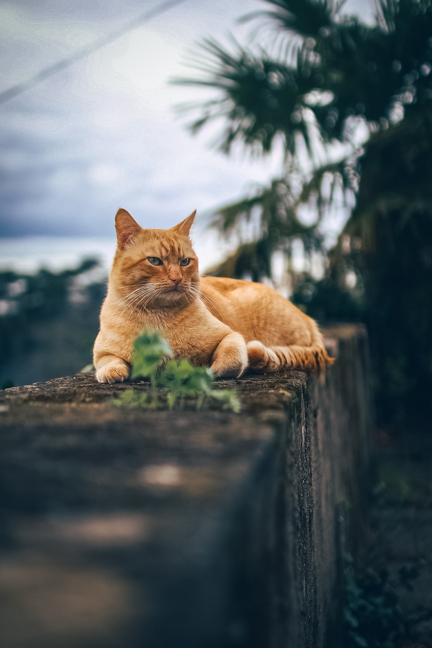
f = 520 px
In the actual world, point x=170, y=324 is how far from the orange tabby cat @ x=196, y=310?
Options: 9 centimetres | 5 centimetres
5 centimetres

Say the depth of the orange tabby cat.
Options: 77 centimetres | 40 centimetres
77 centimetres

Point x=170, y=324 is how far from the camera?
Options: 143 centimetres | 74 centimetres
74 centimetres

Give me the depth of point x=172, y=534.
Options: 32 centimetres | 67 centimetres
32 centimetres

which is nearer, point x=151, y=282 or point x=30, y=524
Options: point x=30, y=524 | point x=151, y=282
point x=30, y=524

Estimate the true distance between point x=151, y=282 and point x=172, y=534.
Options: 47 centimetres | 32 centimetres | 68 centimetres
47 centimetres

